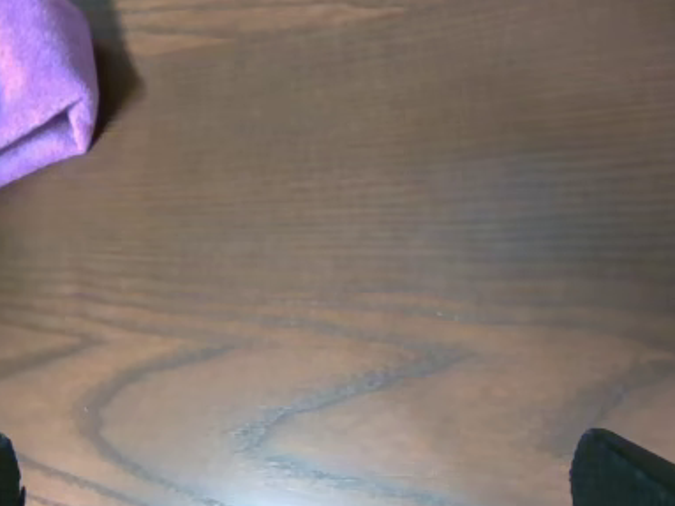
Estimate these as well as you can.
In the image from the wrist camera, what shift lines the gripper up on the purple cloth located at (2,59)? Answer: Left by 169 millimetres, then up by 45 millimetres
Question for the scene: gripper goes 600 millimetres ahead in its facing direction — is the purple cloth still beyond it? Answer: Nope
